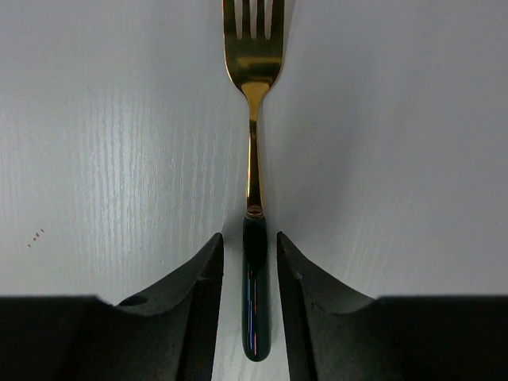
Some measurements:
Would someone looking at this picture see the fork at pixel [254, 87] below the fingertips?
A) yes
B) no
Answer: B)
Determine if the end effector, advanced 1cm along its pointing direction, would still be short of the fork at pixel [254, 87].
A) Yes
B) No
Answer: A)
